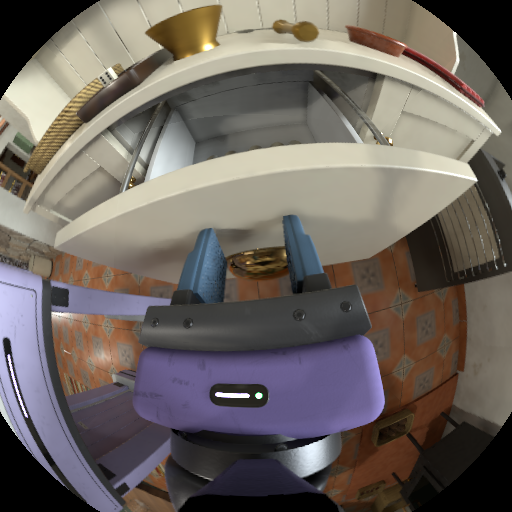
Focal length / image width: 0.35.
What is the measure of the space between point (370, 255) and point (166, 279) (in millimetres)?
363

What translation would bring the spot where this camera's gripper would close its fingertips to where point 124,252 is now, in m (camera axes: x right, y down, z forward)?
(-0.123, 0.007, 0.011)

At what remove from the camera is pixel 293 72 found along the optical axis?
233 millimetres

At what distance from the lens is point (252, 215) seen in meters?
0.111

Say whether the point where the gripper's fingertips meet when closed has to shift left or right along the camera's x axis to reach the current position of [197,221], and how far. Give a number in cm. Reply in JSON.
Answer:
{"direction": "left", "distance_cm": 3.4}

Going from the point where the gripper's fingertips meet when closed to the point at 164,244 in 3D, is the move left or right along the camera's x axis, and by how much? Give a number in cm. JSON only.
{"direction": "left", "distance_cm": 7.4}

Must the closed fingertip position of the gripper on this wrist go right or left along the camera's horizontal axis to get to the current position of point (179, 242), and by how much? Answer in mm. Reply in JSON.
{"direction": "left", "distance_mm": 60}

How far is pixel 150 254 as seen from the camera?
15.7 centimetres

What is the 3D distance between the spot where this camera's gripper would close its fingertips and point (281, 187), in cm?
5.4

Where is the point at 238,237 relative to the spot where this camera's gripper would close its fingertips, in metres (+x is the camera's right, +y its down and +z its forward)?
(-0.011, -0.004, 0.013)

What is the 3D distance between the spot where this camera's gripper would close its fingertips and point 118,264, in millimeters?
171

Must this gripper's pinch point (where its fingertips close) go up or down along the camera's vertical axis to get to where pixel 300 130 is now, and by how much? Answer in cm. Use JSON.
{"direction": "up", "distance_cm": 30.5}

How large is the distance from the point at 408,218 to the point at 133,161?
33.5 cm

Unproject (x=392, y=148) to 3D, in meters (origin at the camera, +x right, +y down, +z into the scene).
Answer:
(0.078, -0.061, 0.069)

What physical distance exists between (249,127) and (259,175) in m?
0.429

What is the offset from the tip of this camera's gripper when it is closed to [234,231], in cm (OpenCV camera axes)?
(-1.3, -0.8, 0.1)

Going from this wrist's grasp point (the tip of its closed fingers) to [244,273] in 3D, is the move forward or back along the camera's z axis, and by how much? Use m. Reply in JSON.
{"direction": "forward", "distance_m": 0.061}

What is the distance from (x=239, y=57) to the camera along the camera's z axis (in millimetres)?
102

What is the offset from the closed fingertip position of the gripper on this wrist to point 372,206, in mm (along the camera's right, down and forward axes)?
(87, -25, -23)

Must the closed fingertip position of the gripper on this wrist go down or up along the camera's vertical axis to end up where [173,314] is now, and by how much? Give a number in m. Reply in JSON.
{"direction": "down", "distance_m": 0.035}
